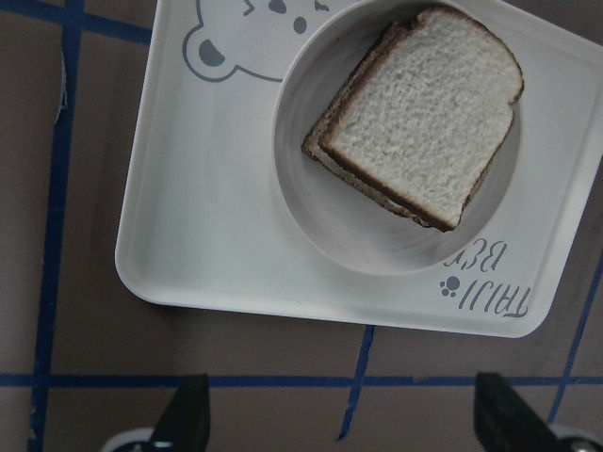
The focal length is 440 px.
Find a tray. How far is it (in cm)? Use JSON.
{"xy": [188, 235], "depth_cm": 30.6}
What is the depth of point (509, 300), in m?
0.41
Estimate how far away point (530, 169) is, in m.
0.38
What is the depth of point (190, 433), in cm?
12.3
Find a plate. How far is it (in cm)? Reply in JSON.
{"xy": [301, 180], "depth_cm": 31.1}
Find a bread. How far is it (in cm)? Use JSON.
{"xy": [424, 113], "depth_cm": 28.3}
